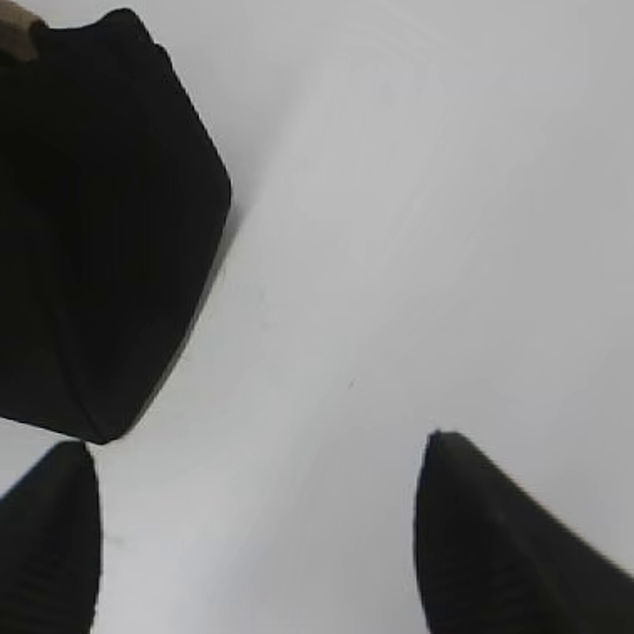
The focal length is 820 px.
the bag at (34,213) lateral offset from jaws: Left by 7.4cm.
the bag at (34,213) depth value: 27.8cm.
